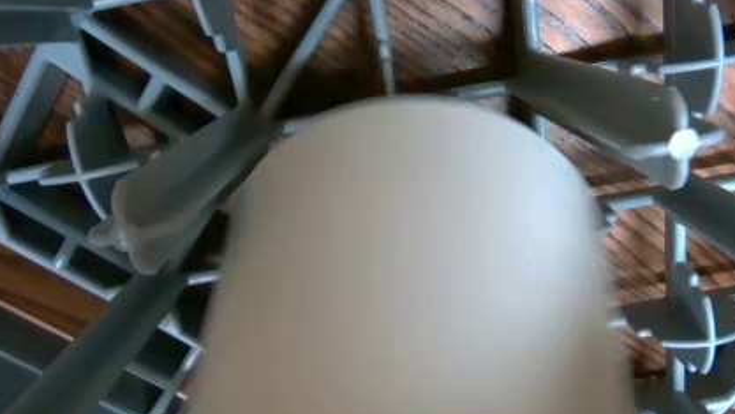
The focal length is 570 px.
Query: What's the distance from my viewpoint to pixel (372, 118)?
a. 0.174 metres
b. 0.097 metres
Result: b.
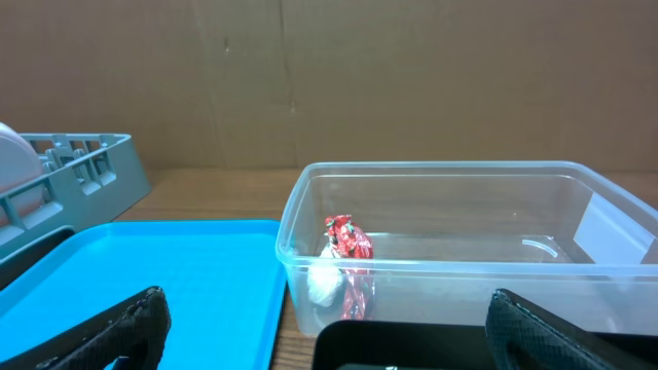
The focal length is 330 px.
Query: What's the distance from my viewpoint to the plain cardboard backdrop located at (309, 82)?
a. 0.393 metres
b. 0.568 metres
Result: b.
